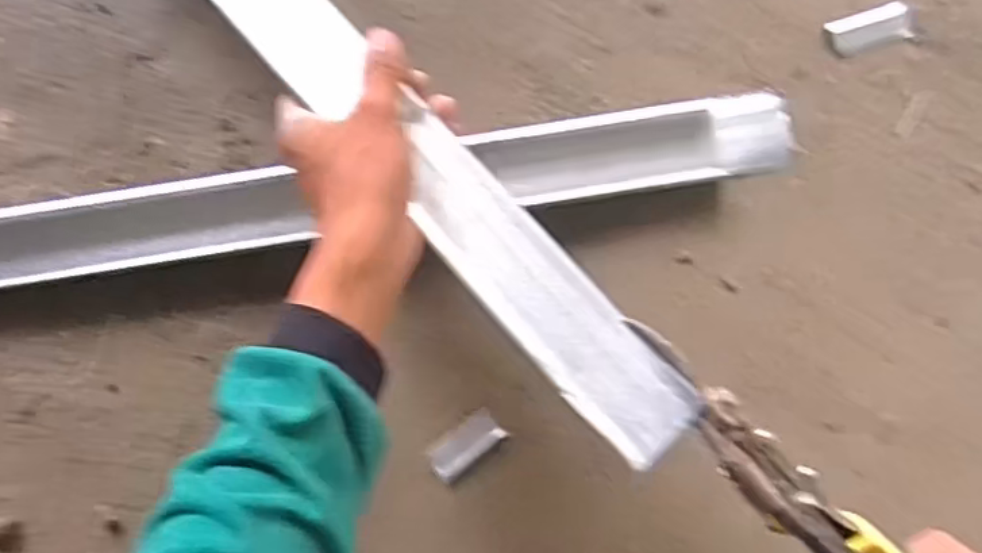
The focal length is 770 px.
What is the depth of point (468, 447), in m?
0.475
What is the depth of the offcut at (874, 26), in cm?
50.1
